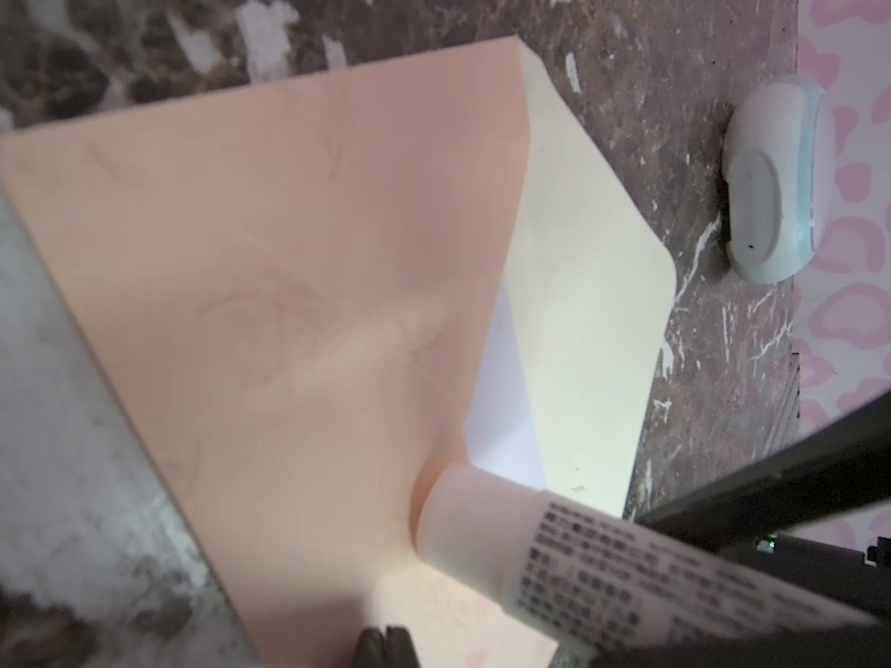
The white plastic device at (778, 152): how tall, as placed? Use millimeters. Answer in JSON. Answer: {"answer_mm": 40}
